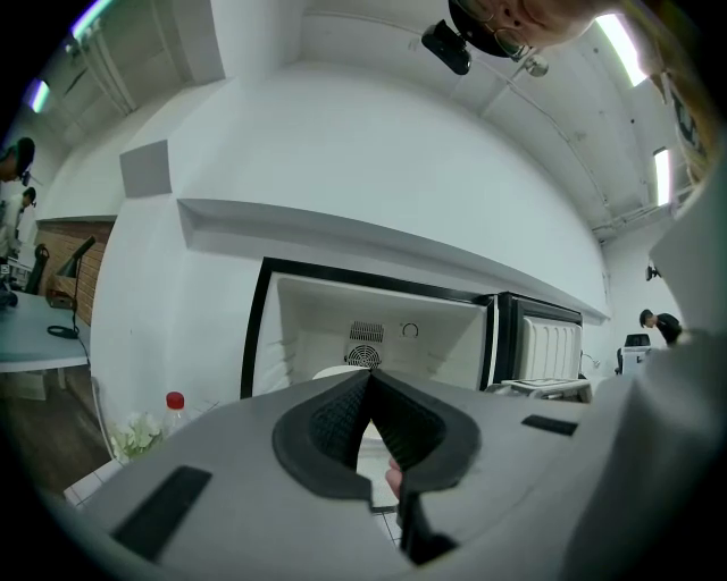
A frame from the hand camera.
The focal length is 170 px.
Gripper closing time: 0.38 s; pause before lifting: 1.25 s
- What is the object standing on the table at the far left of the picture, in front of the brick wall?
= A desk lamp
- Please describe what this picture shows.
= A wide-angle view past a gripper shows an open, white-lined appliance with a black frame in a white-walled room, with several people around it.
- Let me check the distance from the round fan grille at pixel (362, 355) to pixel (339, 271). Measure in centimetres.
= 26.7
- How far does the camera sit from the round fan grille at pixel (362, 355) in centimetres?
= 43.0
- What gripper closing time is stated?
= The stated gripper closing time is 0.38 s.
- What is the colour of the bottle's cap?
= Red
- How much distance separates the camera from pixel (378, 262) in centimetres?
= 66.7
